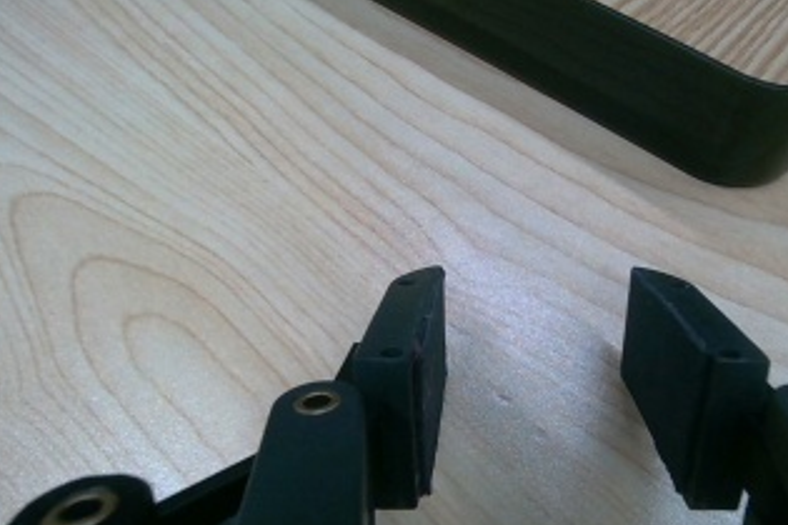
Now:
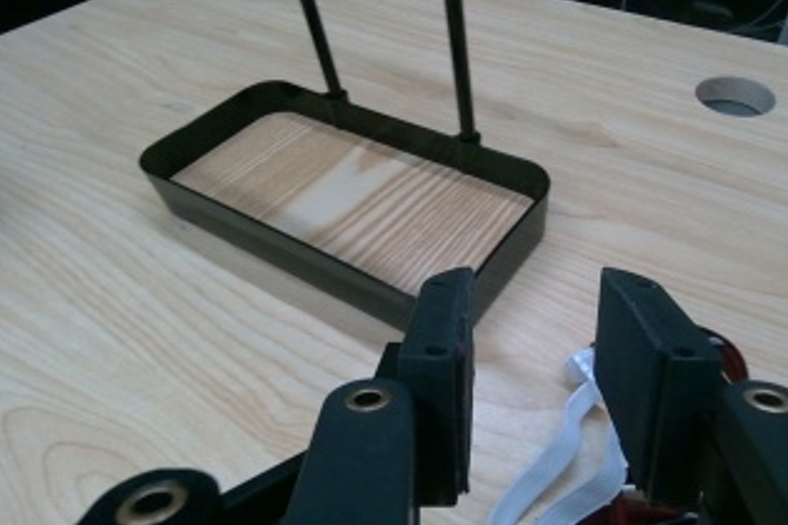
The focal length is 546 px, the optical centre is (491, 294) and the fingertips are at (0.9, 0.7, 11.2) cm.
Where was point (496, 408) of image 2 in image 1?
out of view
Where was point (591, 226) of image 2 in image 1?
out of view
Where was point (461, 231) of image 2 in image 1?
[760, 13]
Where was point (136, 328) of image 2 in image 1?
[222, 99]
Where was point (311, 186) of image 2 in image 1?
out of view
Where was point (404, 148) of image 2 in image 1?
out of view
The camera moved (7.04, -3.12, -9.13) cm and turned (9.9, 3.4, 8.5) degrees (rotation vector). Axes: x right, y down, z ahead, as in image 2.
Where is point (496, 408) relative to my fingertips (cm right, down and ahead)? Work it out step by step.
Same point in image 1: out of view, so can't triangulate
Depth by eye ≈ 21.1 cm
Right of the camera = (x - centre x) × depth / focal length = (496 - 491) × 21.1 / 546 = 0.2 cm
Down from the camera = (y - centre y) × depth / focal length = (408 - 294) × 21.1 / 546 = 4.4 cm
Offset = (right, down, depth) - fingertips = (0.2, 4.4, 21.1) - (0.9, 0.7, 11.2) = (-0.7, 3.7, 9.9) cm
If I closed now, would that point be between the fingertips? no
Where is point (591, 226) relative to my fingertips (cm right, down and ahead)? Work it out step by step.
Same point in image 1: out of view, so can't triangulate
Depth by eye ≈ 27.4 cm
Right of the camera = (x - centre x) × depth / focal length = (591 - 491) × 27.4 / 546 = 5.0 cm
Down from the camera = (y - centre y) × depth / focal length = (226 - 294) × 27.4 / 546 = -3.4 cm
Offset = (right, down, depth) - fingertips = (5.0, -3.4, 27.4) - (0.9, 0.7, 11.2) = (4.1, -4.1, 16.2) cm
If I closed now, would that point be between the fingertips? no
